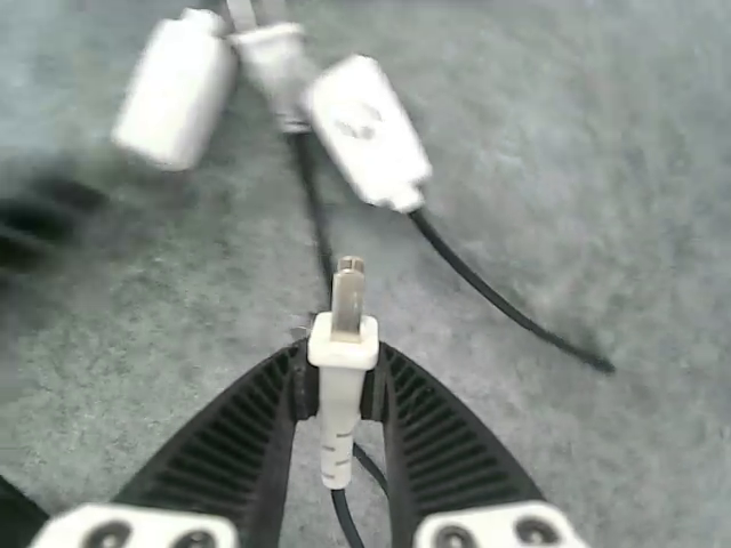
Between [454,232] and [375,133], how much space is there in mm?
58

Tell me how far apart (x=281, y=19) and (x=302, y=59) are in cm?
1.8

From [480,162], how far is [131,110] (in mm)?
134

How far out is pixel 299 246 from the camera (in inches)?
8.70

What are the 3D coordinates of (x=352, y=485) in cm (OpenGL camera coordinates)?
(-1.2, -10.2, -25.0)

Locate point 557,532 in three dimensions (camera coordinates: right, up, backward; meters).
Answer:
(0.025, -0.036, -0.072)

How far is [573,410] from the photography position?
24.9 cm

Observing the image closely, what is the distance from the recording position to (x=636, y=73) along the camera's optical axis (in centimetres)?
21.5

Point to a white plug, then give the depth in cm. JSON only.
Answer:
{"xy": [275, 51], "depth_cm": 19.5}

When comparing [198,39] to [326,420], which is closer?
[326,420]

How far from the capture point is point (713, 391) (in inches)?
9.94

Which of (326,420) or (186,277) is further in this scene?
(186,277)

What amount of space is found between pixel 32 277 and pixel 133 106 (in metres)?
0.093

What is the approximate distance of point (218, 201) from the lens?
0.214 meters

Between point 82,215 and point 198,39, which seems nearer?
point 198,39

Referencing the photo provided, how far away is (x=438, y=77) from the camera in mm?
209

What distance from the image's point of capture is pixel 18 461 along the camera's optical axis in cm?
23.5

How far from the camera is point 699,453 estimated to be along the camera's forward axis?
260mm
